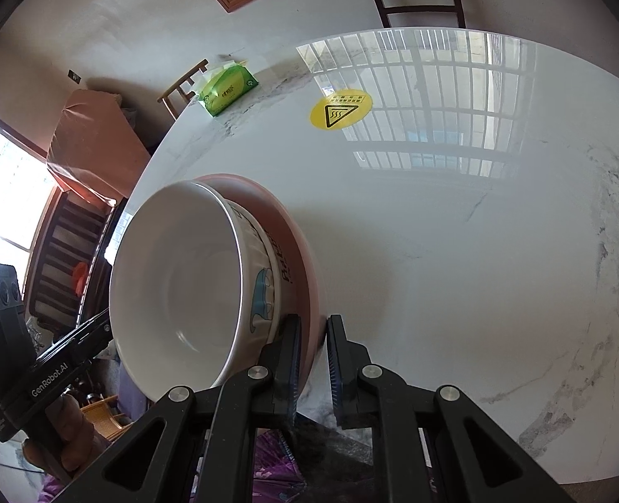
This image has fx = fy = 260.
Can you see the white bowl? (Y/N) Answer: Y
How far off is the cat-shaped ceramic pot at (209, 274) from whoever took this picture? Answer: I can't spot any cat-shaped ceramic pot.
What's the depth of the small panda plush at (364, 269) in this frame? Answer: There isn't a small panda plush in this view.
If you stretched a string from point (147, 137) straight to point (190, 401), how long would it be? Answer: Roughly 291.7cm in a straight line.
